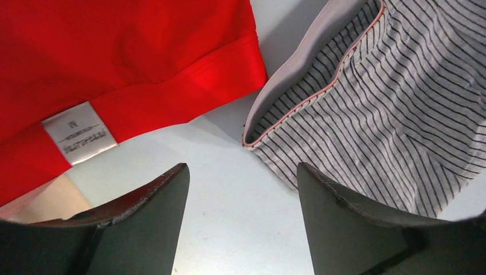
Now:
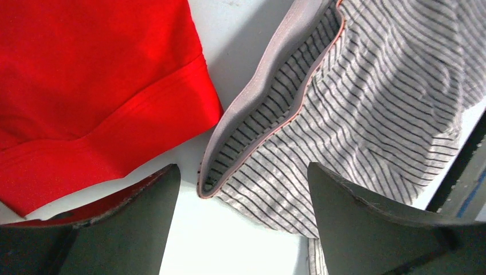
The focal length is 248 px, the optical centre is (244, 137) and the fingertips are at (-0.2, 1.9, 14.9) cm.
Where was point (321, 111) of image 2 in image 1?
[358, 92]
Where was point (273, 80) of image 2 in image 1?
[313, 59]
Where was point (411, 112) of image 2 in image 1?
[456, 100]
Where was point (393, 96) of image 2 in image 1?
[437, 84]
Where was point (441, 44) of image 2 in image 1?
out of view
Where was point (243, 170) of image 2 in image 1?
[281, 136]
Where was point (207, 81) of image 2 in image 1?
[257, 53]
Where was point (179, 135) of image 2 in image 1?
[230, 92]
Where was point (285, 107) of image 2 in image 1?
[324, 85]
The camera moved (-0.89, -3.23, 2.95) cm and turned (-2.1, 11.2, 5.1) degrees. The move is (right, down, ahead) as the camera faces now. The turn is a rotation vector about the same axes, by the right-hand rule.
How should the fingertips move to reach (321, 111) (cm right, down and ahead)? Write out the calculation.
Match in image 1: (358, 92)
Lens distortion: small
Corrected for the turn = (358, 92) rotated by (2.1, -11.2, -5.1) degrees = (300, 78)
Parallax in y = 78 − 111 = -33 px
Pixels from centre = 78 − 137 = -59 px
Depth = (focal length × move down − pixels from centre × move ahead) / parallax = (248 × (-3.23) − (-59) × 2.95) / (-33) = (-801.04 − (-174.05)) / (-33) = -626.99 / (-33) = 19.0 cm
Right of the camera = (x − centre x) × depth / focal length = (321 − 244) × 19.0 / 248 = 5.9 cm
Down from the camera = (y − centre y) × depth / focal length = (111 − 137) × 19.0 / 248 = -2.0 cm
From the fingertips = (right, down, depth) − fingertips = (5.9, -2.0, 19.0) − (-0.2, 1.9, 14.9) = (6.1, -3.9, 4.1) cm
Is that point where the fingertips would close? no
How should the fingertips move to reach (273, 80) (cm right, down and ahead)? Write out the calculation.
Match in image 1: (313, 59)
Lens distortion: small
Corrected for the turn = (313, 59) rotated by (2.1, -11.2, -5.1) degrees = (256, 48)
Parallax in y = 48 − 80 = -32 px
Pixels from centre = 48 − 137 = -89 px
Depth = (focal length × move down − pixels from centre × move ahead) / parallax = (248 × (-3.23) − (-89) × 2.95) / (-32) = (-801.04 − (-262.55)) / (-32) = -538.49 / (-32) = 16.8 cm
Right of the camera = (x − centre x) × depth / focal length = (273 − 244) × 16.8 / 248 = 2.0 cm
Down from the camera = (y − centre y) × depth / focal length = (80 − 137) × 16.8 / 248 = -3.9 cm
From the fingertips = (right, down, depth) − fingertips = (2.0, -3.9, 16.8) − (-0.2, 1.9, 14.9) = (2.2, -5.8, 1.9) cm
Is that point where the fingertips would close? no
